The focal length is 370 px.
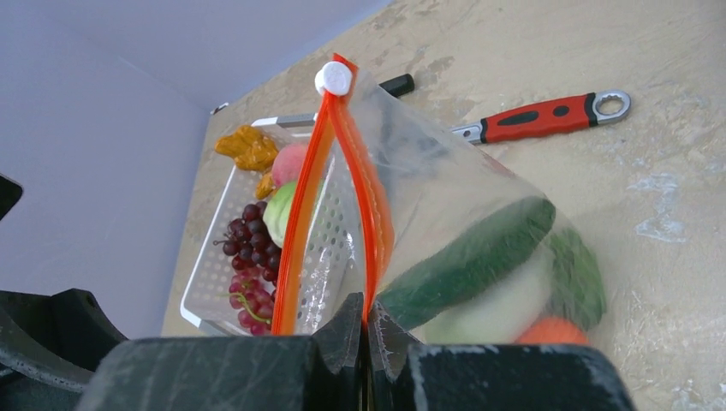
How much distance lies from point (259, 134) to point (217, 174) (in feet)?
0.85

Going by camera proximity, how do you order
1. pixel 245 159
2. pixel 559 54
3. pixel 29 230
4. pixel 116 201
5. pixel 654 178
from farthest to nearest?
pixel 116 201
pixel 29 230
pixel 245 159
pixel 559 54
pixel 654 178

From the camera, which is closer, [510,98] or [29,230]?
[510,98]

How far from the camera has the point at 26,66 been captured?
24.53 inches

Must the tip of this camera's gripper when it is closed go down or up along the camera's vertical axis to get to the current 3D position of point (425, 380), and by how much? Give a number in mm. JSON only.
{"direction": "up", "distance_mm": 21}

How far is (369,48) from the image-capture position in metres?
0.59

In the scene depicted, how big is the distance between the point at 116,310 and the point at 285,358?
77.1cm

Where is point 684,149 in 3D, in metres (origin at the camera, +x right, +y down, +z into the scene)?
(0.254, -0.049, 0.296)

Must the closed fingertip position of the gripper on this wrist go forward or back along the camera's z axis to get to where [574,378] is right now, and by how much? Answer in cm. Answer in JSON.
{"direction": "back", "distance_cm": 11.4}

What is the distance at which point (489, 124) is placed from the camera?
1.294ft

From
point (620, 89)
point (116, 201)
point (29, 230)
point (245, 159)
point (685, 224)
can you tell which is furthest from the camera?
point (116, 201)

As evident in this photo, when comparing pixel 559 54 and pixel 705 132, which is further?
pixel 559 54

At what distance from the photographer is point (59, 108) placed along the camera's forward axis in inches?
25.44

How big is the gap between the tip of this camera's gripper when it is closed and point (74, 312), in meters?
0.15

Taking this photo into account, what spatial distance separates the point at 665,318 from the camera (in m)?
0.27

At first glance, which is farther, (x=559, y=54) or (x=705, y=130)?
(x=559, y=54)

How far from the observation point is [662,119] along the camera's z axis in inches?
12.28

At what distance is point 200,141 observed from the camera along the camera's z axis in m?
0.86

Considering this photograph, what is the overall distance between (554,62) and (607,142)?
11.4 cm

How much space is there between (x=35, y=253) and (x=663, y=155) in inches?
32.40

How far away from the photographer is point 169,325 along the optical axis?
66.9 centimetres

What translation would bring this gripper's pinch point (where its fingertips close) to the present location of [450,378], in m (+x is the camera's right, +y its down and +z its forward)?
(0.009, -0.022, -0.114)

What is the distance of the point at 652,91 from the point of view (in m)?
0.32

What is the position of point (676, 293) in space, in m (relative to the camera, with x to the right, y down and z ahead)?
(0.225, 0.061, 0.268)

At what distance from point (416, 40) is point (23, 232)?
2.193ft

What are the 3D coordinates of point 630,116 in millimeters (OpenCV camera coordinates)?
(233, -83, 327)

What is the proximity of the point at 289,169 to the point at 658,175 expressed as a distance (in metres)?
0.39
